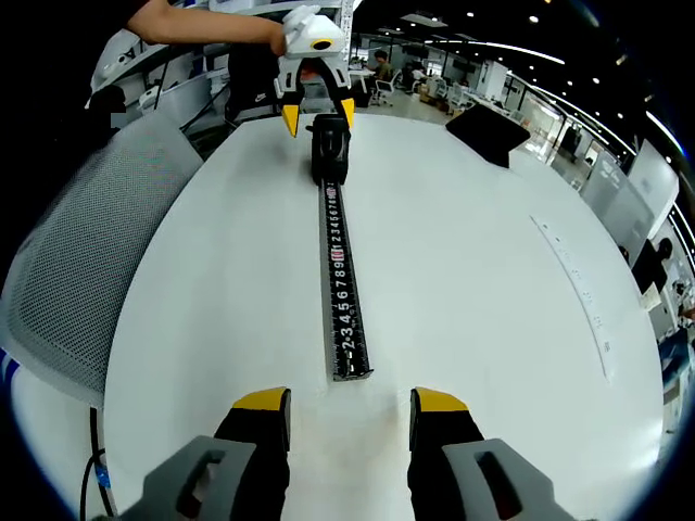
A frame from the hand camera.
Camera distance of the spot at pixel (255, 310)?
It's roughly 17.2 centimetres from the lens.

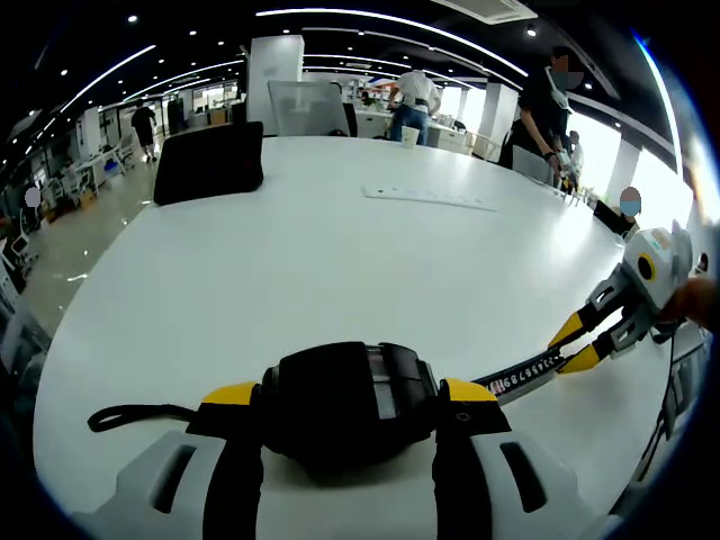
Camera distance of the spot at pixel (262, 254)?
It's roughly 26.0 centimetres from the lens.

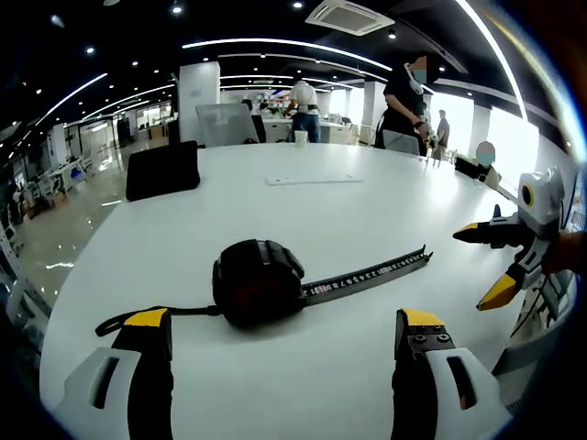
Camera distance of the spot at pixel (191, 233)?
It's roughly 31.6 centimetres from the lens.

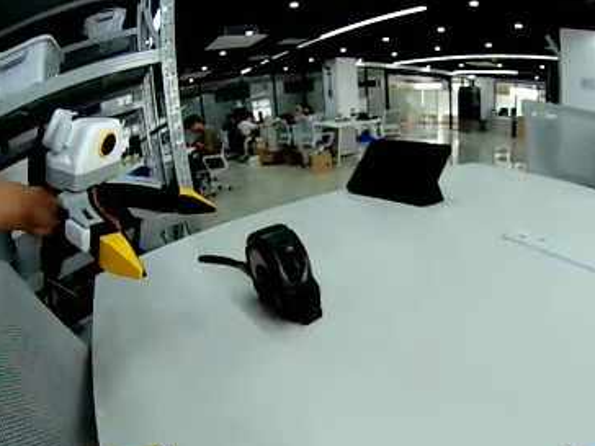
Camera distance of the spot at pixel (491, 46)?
It's roughly 450.1 centimetres from the lens.

